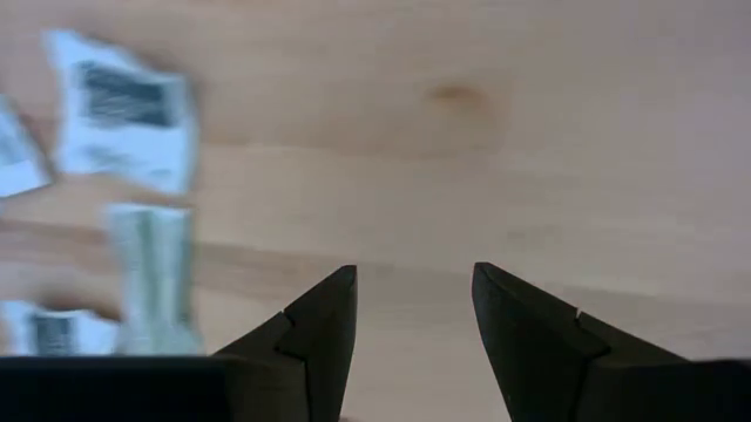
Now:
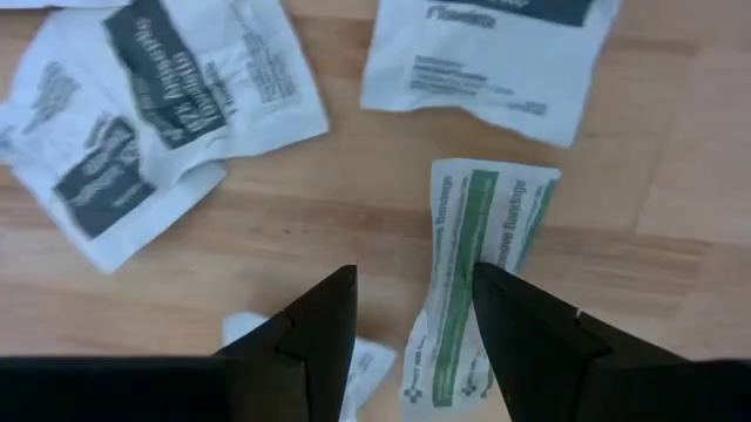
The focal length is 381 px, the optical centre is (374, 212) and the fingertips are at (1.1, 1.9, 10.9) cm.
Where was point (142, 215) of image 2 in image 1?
out of view
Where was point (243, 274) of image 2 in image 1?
[16, 275]
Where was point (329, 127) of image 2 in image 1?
[51, 180]
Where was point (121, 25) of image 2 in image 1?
out of view
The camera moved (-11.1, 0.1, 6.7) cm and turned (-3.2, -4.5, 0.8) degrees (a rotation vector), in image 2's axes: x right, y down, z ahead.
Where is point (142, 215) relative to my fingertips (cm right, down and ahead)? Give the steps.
Match in image 1: out of view, so can't triangulate
Depth by eye ≈ 11.4 cm
Right of the camera = (x - centre x) × depth / focal length = (142 - 374) × 11.4 / 381 = -6.9 cm
Down from the camera = (y - centre y) × depth / focal length = (215 - 212) × 11.4 / 381 = 0.1 cm
Offset = (right, down, depth) - fingertips = (-6.9, 0.1, 11.4) - (1.1, 1.9, 10.9) = (-8.0, -1.8, 0.5) cm
Between the fingers? no
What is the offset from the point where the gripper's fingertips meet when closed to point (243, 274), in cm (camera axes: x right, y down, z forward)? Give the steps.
Match in image 1: (16, 275)
Lens distortion: small
With the camera's turn undone = (16, 275) rotated by (3.2, 4.5, -0.8) degrees = (72, 254)
Parallax in x = 72 - 243 = -171 px
Pixels from centre = 72 - 374 = -302 px
Depth = (focal length × move right - pixels from centre × move ahead) / parallax = (381 × (-11.1) - (-302) × 6.7) / (-171) = (-4229.1 - (-2023.4)) / (-171) = -2205.7 / (-171) = 12.9 cm
Right of the camera = (x - centre x) × depth / focal length = (243 - 374) × 12.9 / 381 = -4.4 cm
Down from the camera = (y - centre y) × depth / focal length = (274 - 212) × 12.9 / 381 = 2.1 cm
Offset = (right, down, depth) - fingertips = (-4.4, 2.1, 12.9) - (1.1, 1.9, 10.9) = (-5.5, 0.2, 2.0) cm
Between the fingers? no
